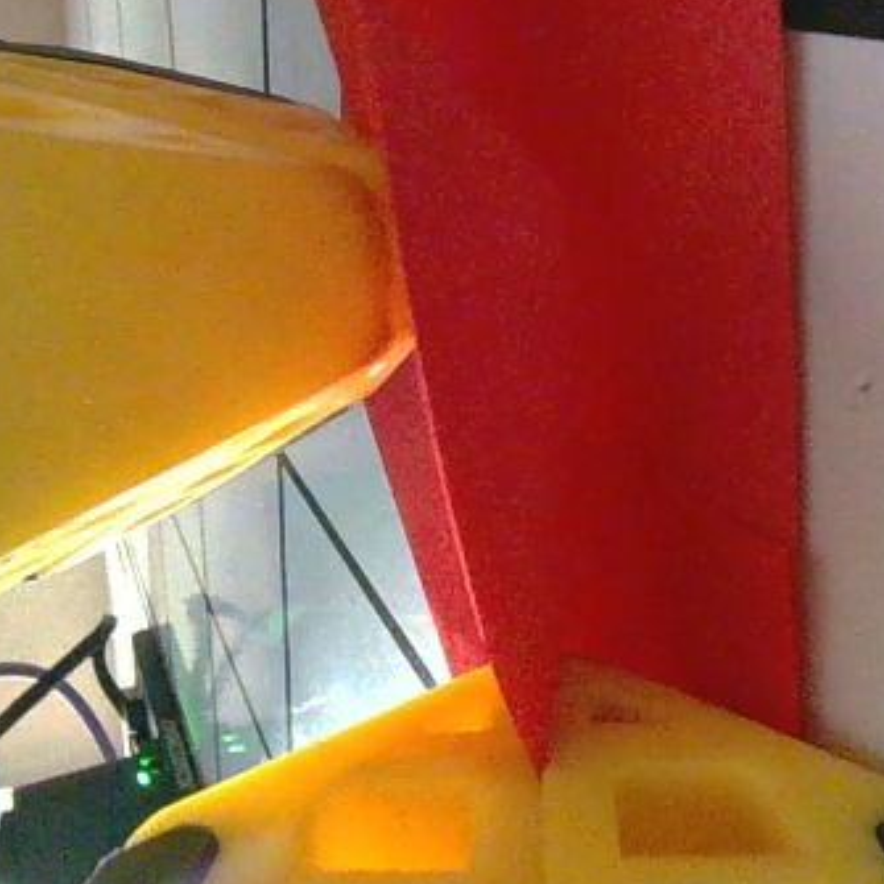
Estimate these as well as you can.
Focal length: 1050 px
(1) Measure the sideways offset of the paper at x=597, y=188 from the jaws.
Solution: right 0.4 cm
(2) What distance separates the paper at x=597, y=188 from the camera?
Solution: ~8.2 cm
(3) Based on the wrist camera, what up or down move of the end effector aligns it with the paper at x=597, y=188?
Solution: up 4.6 cm
